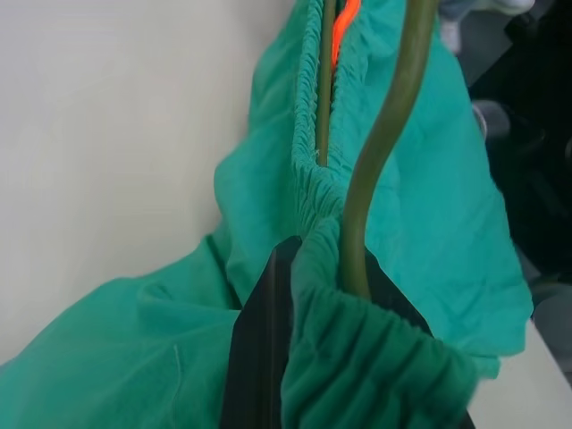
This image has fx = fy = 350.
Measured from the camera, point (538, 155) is 0.362 meters away.
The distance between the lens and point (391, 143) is 0.063 meters.
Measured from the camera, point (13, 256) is 0.216 meters away.
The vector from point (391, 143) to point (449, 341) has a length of 0.166 meters.
